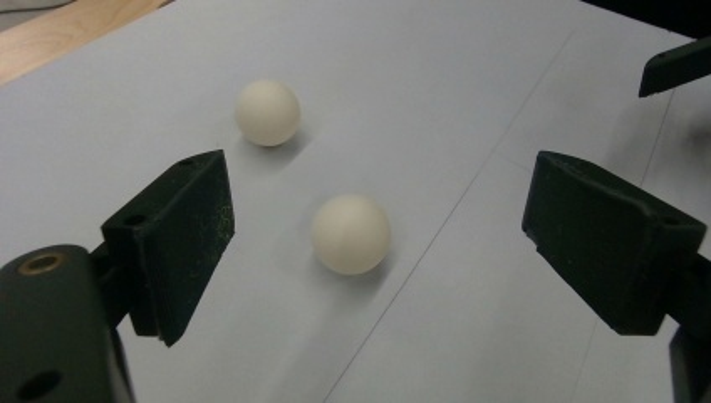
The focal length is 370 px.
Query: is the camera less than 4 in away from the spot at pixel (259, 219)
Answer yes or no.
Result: No.
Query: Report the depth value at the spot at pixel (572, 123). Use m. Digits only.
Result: 0.271
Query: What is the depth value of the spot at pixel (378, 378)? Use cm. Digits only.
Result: 16.7
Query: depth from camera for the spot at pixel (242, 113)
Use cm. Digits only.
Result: 21.2
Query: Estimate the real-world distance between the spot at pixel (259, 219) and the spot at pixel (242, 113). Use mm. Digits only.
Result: 63
